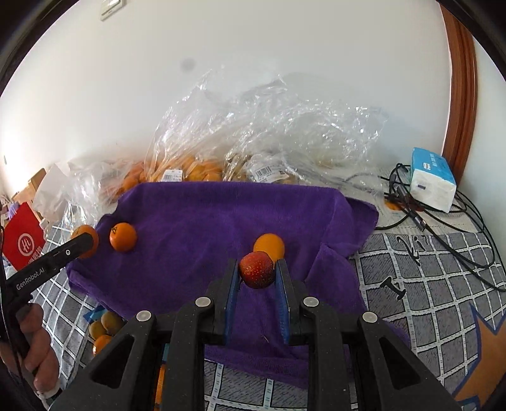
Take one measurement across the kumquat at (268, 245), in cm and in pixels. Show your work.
Actual size ≈ 3.0 cm
Edges: (257, 238), (284, 254)
Size in pixels = √((284 − 257)² + (254 − 238)²) = 31 px
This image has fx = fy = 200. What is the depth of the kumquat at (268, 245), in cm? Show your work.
Distance from the camera = focal length × actual size ÷ size in pixels = 200 × 3.0 ÷ 31 = 19.4 cm
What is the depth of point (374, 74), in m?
0.251
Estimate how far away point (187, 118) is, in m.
0.314
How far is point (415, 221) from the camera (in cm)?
21.3
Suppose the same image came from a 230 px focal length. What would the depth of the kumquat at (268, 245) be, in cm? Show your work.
Distance from the camera = focal length × actual size ÷ size in pixels = 230 × 3.0 ÷ 31 = 22.3 cm
